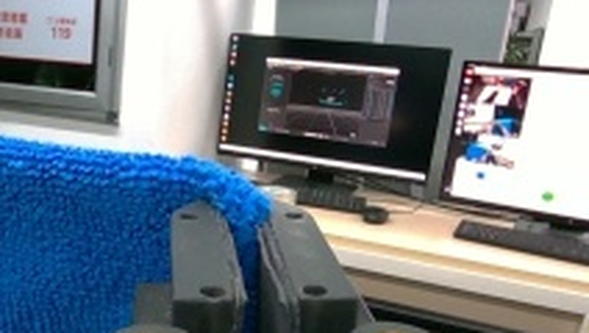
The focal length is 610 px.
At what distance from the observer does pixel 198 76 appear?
1.639 metres

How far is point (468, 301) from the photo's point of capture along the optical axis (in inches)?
51.27

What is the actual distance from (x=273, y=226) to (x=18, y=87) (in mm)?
1551

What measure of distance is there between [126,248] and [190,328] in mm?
53

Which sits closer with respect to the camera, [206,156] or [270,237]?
[270,237]

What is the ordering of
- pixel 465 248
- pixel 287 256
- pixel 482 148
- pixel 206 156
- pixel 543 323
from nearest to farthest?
pixel 287 256
pixel 543 323
pixel 465 248
pixel 482 148
pixel 206 156

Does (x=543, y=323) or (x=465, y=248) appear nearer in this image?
(x=543, y=323)

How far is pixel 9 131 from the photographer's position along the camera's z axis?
1.503 m

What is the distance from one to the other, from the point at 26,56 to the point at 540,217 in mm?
1340

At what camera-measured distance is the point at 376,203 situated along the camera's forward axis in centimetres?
170.9

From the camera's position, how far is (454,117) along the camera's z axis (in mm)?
1650

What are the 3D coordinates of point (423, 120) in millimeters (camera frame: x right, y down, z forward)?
(330, -117, 1698)

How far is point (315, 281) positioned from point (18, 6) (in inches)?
62.54

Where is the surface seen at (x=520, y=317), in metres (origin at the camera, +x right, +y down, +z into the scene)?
(0.443, 0.306, 1.285)

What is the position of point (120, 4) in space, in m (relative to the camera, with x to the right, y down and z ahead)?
(-0.403, -0.377, 1.379)

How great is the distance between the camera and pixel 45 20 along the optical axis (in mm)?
1435

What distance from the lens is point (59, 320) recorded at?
0.127m

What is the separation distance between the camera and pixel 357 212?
1590 millimetres

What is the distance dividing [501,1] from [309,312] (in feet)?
6.192

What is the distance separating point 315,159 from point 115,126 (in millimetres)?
609

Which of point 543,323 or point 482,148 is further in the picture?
point 482,148

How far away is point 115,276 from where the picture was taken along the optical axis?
0.122m

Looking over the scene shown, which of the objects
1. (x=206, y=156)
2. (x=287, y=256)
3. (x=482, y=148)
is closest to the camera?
(x=287, y=256)
